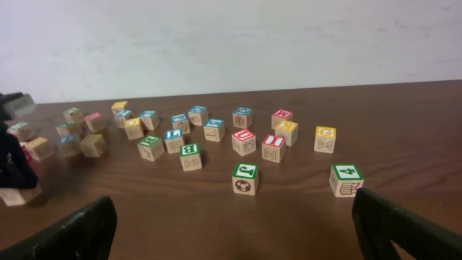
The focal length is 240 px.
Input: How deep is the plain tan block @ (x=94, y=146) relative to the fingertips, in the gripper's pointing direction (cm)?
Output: 29.0 cm
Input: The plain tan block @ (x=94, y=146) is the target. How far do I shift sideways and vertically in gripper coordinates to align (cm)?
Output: 24.1 cm left / 13.0 cm down
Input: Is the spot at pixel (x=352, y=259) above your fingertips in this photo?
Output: no
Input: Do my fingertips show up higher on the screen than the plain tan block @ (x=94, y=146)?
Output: no
